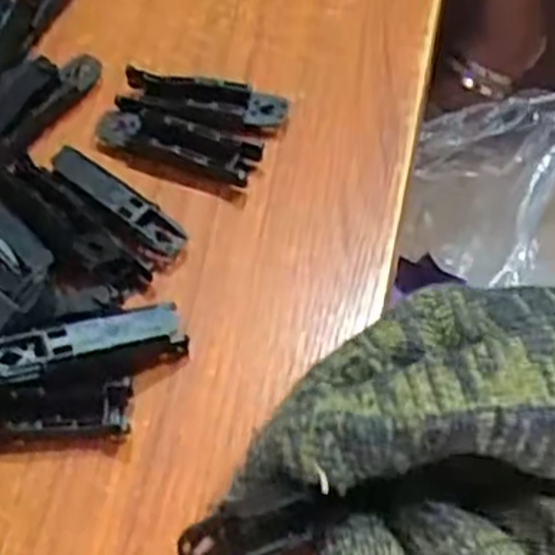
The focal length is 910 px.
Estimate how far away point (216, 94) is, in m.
0.35
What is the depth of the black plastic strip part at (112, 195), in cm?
32.9
